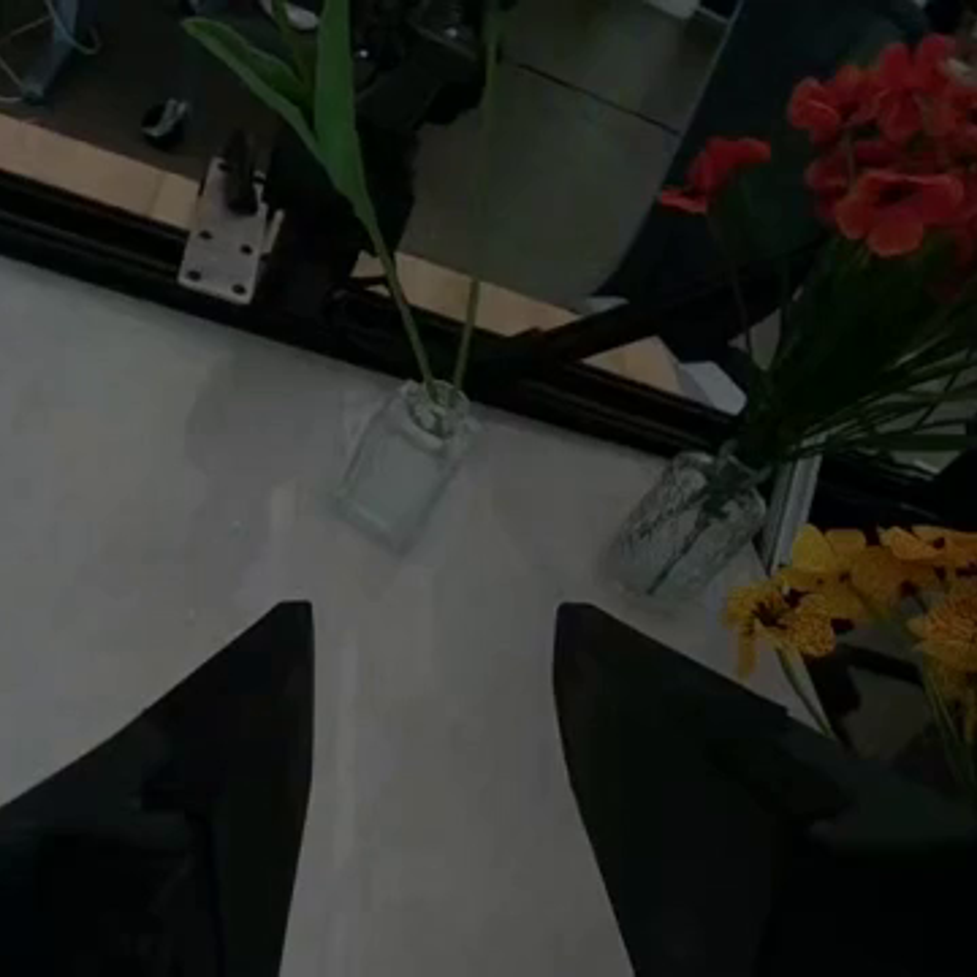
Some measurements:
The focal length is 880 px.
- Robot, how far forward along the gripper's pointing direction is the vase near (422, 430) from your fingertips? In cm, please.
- 36.8 cm
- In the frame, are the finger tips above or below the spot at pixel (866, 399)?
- below
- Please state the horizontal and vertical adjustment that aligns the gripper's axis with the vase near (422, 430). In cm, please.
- 2.0 cm to the right, 7.5 cm down
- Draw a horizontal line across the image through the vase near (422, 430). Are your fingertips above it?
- no
